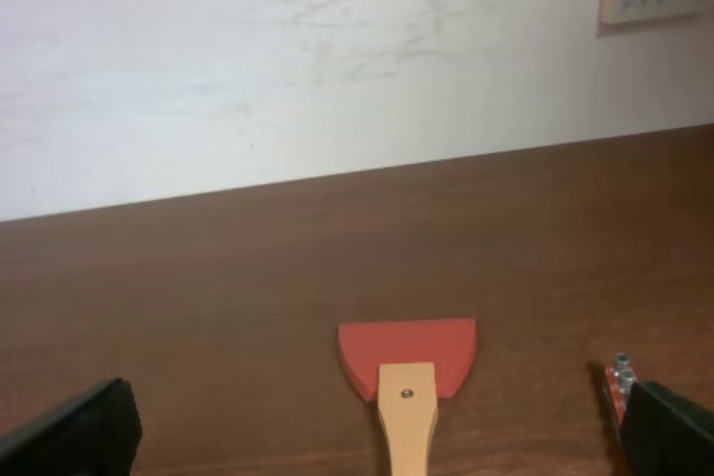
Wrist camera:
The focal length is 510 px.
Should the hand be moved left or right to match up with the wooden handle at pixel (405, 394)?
Right.
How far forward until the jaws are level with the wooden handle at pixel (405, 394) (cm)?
15.9 centimetres.
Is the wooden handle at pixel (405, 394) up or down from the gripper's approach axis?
Down.
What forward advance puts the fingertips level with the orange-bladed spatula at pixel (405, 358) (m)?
0.191 metres.
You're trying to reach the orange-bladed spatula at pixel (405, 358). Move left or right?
Right.
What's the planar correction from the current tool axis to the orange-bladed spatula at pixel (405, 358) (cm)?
Right by 1.8 centimetres, down by 14.9 centimetres.
